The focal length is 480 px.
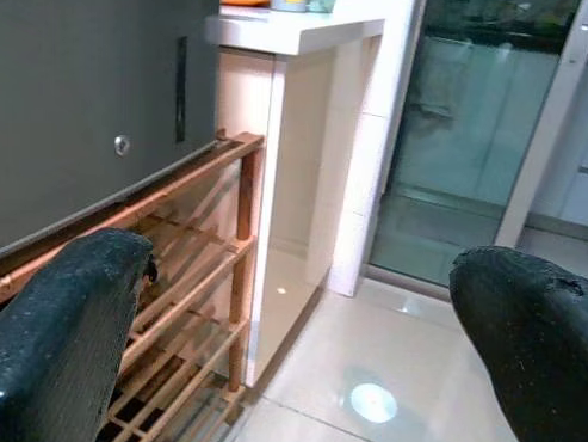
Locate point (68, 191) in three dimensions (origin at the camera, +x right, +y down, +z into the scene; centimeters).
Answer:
(-20.4, -2.6, 42.8)

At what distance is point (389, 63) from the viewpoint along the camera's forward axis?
3.746 ft

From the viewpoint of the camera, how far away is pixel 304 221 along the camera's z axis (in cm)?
102.3

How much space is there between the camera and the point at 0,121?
34.8 centimetres

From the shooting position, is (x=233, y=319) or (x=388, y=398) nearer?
(x=233, y=319)

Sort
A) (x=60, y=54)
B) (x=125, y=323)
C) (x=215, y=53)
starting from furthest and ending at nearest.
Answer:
(x=215, y=53)
(x=60, y=54)
(x=125, y=323)

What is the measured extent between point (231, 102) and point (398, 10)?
570mm

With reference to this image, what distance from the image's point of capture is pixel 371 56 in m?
1.14

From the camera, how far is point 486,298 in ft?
0.30

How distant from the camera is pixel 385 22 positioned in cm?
110.8

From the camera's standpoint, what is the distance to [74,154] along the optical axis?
423 mm

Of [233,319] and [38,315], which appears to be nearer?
[38,315]

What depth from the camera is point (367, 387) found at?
3.737 feet

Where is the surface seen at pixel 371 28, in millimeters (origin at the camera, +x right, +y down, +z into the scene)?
(162, -405, 1020)

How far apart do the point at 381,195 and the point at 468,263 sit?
1282 millimetres

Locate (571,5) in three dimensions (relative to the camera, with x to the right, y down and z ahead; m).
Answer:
(0.628, -0.488, 1.125)

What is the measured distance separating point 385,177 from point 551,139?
411 millimetres

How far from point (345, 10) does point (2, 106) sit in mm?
935

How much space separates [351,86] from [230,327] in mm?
565

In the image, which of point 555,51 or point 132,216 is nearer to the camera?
point 132,216

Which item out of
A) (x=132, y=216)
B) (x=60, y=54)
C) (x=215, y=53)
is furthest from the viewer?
(x=215, y=53)

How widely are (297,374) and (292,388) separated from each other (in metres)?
0.05

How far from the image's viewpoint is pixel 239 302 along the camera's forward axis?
88.3 centimetres
